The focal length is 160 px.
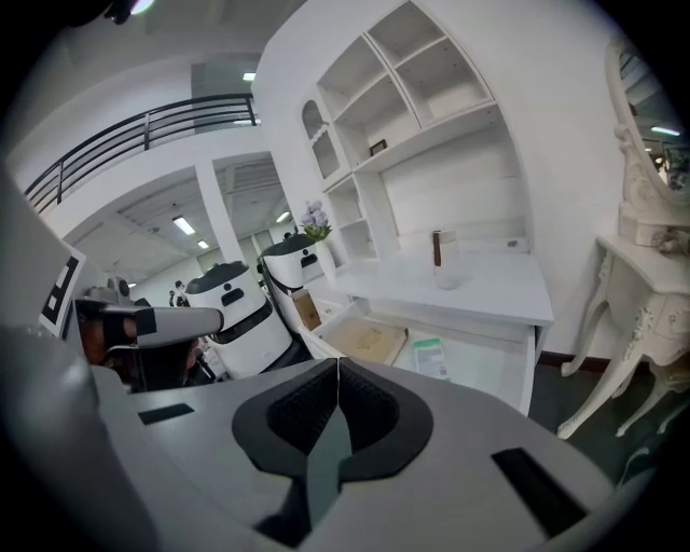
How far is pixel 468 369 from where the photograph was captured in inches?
11.30

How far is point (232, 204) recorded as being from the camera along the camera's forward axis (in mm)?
2895

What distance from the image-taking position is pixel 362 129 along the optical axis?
2.677 feet

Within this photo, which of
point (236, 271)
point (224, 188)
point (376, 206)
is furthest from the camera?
point (224, 188)

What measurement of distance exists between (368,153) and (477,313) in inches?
39.48

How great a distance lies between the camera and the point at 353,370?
9.3cm

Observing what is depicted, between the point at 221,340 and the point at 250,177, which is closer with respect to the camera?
the point at 221,340

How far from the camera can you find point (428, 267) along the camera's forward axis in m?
0.574

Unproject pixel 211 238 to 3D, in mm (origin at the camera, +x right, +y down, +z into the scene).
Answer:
(-3526, -997, 3580)

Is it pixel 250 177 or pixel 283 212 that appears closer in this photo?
pixel 250 177

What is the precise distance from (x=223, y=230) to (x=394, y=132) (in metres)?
1.809

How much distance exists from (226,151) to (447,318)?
8.304ft

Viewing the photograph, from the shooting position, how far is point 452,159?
0.593 meters

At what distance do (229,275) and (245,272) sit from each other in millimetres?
129

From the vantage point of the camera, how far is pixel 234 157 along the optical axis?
150.3 cm

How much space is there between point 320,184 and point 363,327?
0.906m

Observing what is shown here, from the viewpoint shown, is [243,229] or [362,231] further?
[243,229]

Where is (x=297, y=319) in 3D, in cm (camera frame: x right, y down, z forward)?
(-42.3, 38.6, 139.4)

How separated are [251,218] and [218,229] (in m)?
2.517

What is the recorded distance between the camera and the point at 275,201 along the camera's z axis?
362.7 centimetres

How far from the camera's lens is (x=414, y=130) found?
0.641 metres

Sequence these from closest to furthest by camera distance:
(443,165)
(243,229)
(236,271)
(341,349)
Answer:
1. (341,349)
2. (443,165)
3. (236,271)
4. (243,229)

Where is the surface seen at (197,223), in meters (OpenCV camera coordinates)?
(-3.209, -1.151, 2.764)
